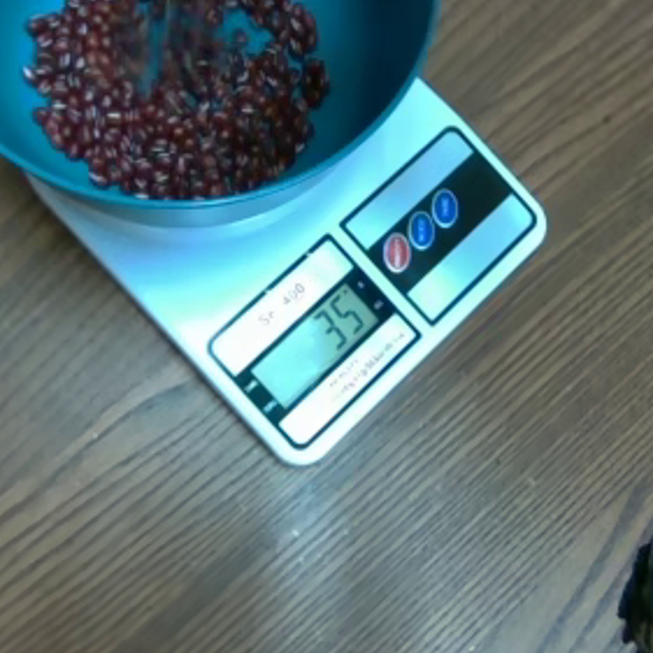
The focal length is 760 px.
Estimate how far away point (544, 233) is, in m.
0.318
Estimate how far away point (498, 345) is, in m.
0.319
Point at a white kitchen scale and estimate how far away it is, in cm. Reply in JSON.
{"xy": [307, 298], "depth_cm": 29.7}
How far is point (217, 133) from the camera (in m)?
0.281
